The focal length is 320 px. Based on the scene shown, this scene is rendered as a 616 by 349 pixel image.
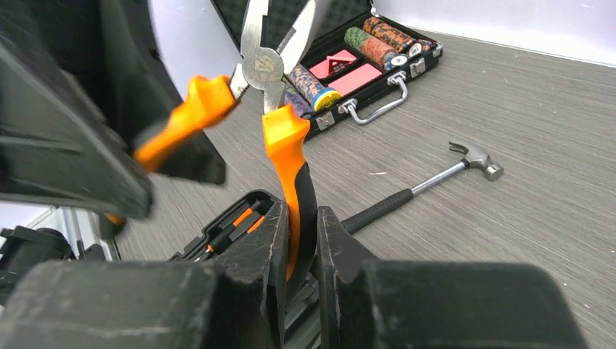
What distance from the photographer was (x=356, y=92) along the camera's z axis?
517 mm

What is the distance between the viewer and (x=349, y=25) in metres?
0.66

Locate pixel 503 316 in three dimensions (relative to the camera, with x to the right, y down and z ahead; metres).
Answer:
(0.019, 0.014, 0.031)

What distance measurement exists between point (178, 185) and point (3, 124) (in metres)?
0.47

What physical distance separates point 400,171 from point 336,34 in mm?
378

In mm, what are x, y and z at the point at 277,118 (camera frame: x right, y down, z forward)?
(-13, -22, 120)

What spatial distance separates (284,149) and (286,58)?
0.03m

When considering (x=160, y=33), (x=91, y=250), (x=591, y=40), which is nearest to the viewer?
(x=591, y=40)

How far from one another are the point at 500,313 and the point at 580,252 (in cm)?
37.9

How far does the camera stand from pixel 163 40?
25.12 inches

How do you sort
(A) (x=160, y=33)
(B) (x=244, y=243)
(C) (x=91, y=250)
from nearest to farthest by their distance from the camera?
(B) (x=244, y=243)
(C) (x=91, y=250)
(A) (x=160, y=33)

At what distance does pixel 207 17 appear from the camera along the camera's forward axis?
0.67 meters

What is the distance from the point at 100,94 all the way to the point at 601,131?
0.51 metres

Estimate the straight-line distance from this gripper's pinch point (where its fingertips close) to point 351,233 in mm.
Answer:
258

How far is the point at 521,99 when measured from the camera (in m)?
0.45

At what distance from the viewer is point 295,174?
127 mm

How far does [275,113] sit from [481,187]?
0.35m

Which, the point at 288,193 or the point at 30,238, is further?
the point at 30,238

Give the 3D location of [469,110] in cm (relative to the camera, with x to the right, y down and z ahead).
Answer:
(23.9, -9.8, 46.7)

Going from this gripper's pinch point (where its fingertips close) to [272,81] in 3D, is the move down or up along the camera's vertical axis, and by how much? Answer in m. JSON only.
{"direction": "up", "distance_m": 0.053}

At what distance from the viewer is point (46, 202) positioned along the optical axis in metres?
0.12

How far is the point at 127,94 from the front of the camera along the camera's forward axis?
16.4cm

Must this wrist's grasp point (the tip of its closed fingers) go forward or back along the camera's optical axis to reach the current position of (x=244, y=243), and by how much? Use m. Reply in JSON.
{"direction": "back", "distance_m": 0.056}

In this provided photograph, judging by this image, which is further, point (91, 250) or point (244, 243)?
point (91, 250)

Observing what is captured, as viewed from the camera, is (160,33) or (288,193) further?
(160,33)

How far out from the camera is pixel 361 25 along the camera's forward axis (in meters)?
0.66

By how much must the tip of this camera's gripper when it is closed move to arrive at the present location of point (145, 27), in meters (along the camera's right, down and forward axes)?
(-0.086, -0.097, 0.019)
